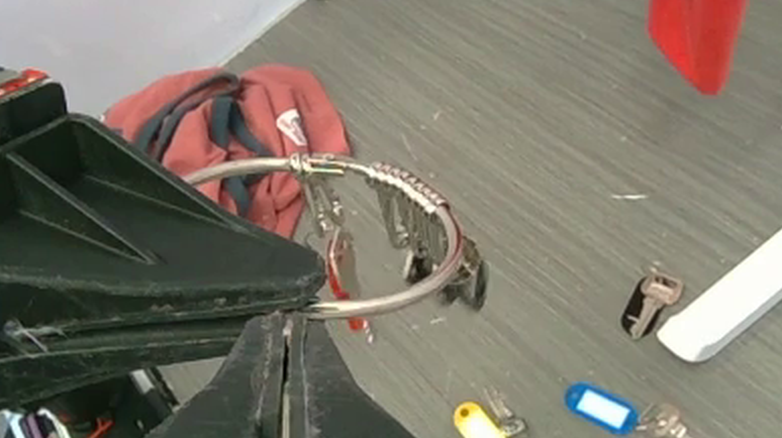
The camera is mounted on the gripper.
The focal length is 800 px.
How far should the hand move laterally to line up with the blue-tagged key at <589, 402>?
[A] right by 8 inches [B] left by 8 inches
A
How far ahead along the tool axis is the blue-tagged key at <589, 402> from the TCP?
[A] 10 inches [B] 4 inches [C] 7 inches
C
